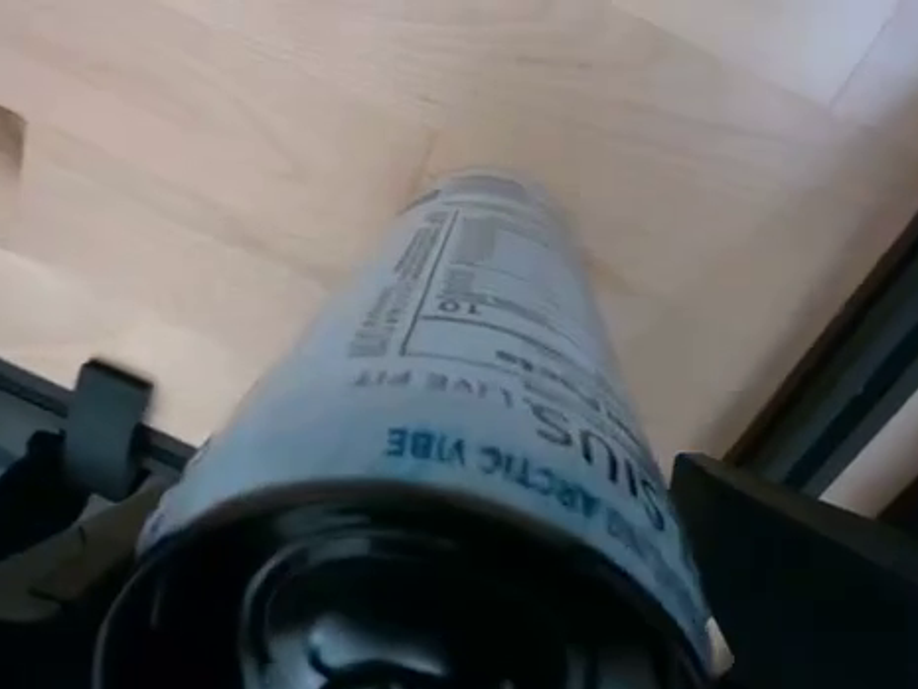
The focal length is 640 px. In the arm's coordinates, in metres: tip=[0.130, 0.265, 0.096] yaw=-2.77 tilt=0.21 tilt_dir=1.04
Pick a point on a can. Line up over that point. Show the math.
Can: pixel (413, 545)
Where the gripper would land: (493, 270)
Error right in the picture ≈ -0.003 m
Error up in the picture ≈ 0.023 m (measured parallel to the ground, though from here the point appears below the landing spot)
Picture right, in the arm's axes = (cos(yaw), sin(yaw)) = (cos(-2.77), sin(-2.77)) = (-0.932, -0.363)
Picture up, in the arm's axes = (-sin(yaw), cos(yaw)) = (0.363, -0.932)
Move = error right × picture right + error up × picture up = -0.003 × (-0.932, -0.363) + 0.023 × (0.363, -0.932) = (0.011, -0.020) m
New position = tip + move = (0.130, 0.265) + (0.011, -0.020) = (0.141, 0.245) m
Distance to move = √(0.011² + (-0.020)²) = 0.023 m
Lined up before moving (within 0.02 m)? 0.023 ≥ 0.02, so no
